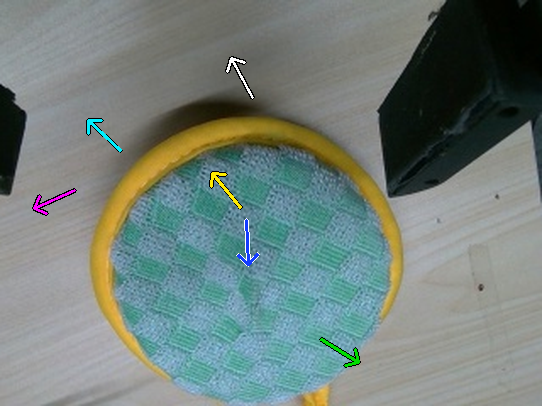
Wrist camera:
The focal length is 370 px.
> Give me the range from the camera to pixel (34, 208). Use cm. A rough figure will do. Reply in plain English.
Measured from the camera, pixel (34, 208) is 14 centimeters away.
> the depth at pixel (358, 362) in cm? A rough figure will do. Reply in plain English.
The estimated depth of pixel (358, 362) from the camera is 19 centimeters.
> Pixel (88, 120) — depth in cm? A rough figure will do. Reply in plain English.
The distance from the camera to pixel (88, 120) is 14 centimeters.
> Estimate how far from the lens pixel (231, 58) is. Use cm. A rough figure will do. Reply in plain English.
Pixel (231, 58) appears at a camera distance of 14 centimeters.
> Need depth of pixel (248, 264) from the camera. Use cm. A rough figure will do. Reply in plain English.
The camera depth at pixel (248, 264) is 13 centimeters.
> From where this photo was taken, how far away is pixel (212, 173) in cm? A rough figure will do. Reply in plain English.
Pixel (212, 173) appears at a camera distance of 12 centimeters.
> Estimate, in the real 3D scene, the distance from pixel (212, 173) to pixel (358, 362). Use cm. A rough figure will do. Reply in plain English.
A string stretched from pixel (212, 173) to pixel (358, 362) would measure 13 centimeters.
